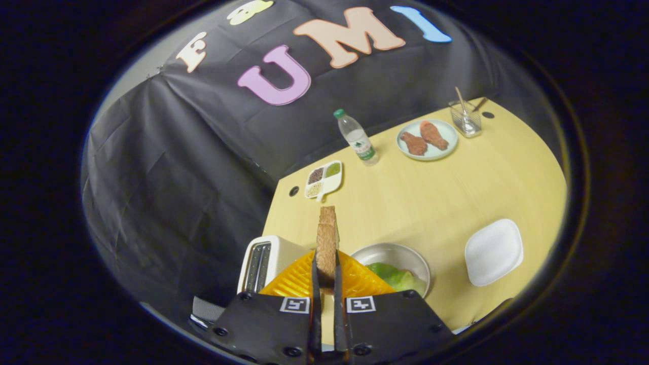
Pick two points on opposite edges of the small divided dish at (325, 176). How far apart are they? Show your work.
Physical span: about 18.6 cm
Opposite edges: (304, 194), (342, 166)
Span in pixels = sqrt((342 - 304)^2 + (194 - 166)^2) = 47 px
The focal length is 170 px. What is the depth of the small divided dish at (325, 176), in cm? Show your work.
Distance from the camera = focal length * physical span / span in pixels = 170 * 18.6 / 47 = 67.3 cm
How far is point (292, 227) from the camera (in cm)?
56.5
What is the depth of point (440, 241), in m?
0.277
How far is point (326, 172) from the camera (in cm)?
64.8
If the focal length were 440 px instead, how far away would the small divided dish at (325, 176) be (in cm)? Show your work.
Distance from the camera = focal length * physical span / span in pixels = 440 * 18.6 / 47 = 174.1 cm
